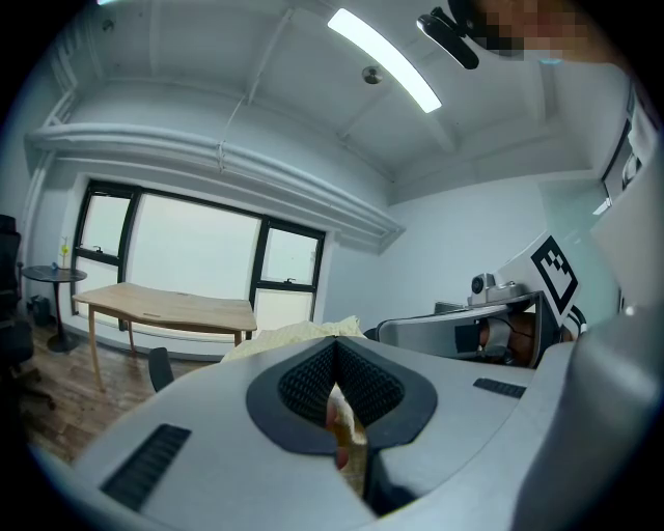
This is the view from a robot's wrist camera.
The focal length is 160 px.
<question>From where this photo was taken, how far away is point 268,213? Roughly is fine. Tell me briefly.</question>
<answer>1.9 meters, roughly.</answer>
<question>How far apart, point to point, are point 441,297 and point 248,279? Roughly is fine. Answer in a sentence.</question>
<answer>I get 2.6 meters.</answer>
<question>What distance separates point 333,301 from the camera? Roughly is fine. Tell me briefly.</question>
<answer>Roughly 2.3 meters from the viewpoint.</answer>
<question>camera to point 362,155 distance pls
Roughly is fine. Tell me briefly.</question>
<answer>Depth: 2.4 meters.</answer>
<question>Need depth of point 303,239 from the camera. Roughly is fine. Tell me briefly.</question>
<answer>2.3 meters, roughly.</answer>
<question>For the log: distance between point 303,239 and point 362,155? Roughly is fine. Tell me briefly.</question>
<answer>Straight line: 1.8 meters.</answer>
